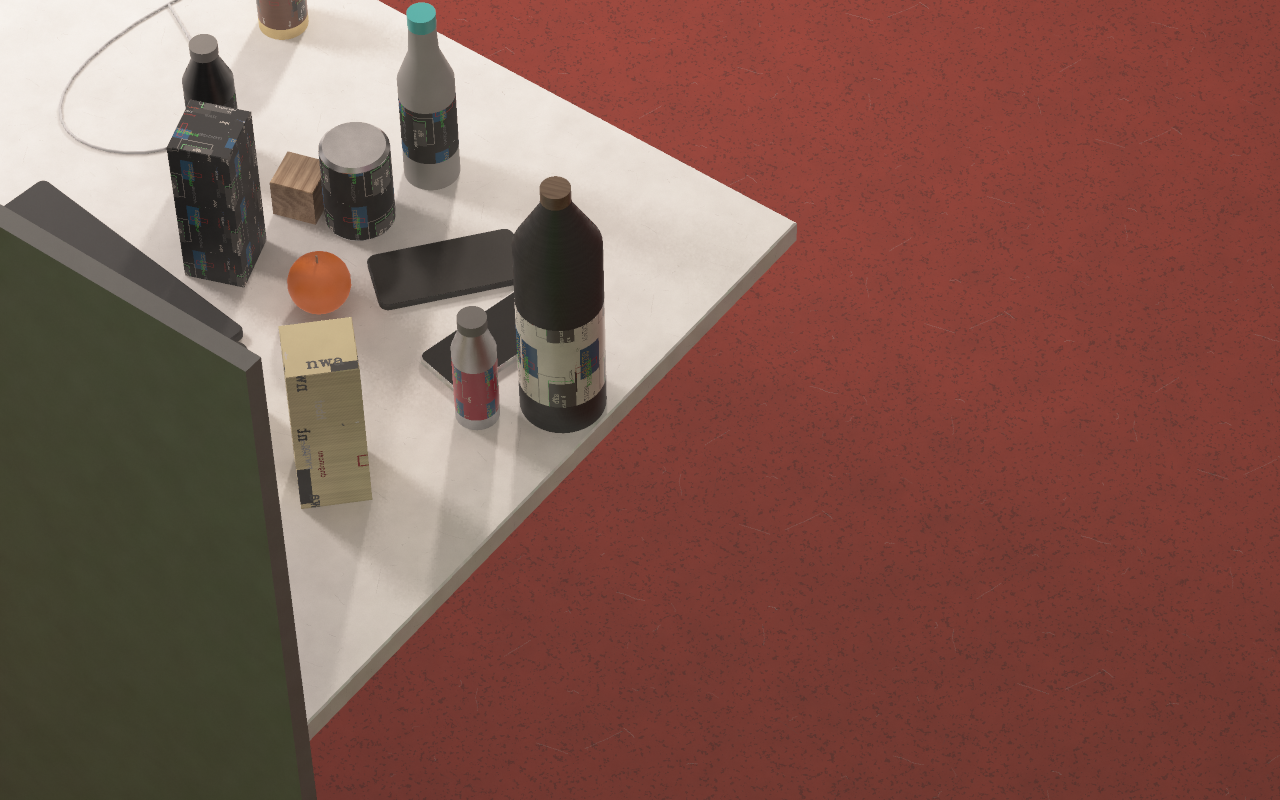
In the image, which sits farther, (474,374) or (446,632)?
(446,632)

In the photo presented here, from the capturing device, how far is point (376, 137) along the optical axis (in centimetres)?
404.1

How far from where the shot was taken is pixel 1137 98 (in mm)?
5066

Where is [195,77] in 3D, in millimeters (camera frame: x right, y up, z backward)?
(-460, 334, -4063)

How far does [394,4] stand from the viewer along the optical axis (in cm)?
519.0

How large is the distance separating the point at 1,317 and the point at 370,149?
64.6 cm

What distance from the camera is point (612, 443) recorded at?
15.422ft

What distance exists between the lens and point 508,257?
4069 mm

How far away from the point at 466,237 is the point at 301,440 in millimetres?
394

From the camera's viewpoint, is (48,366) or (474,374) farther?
(474,374)

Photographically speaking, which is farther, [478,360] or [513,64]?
[513,64]

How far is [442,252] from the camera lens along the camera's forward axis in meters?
4.075

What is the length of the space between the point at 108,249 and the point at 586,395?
0.553 m

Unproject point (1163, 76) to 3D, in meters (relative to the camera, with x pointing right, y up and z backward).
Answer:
(0.679, 0.420, -5.091)

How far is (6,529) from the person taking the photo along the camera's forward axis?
376.8cm

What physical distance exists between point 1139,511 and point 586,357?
102.1 centimetres

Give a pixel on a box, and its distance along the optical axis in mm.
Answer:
[326, 412], 3761 mm

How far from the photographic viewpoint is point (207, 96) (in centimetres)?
407.0
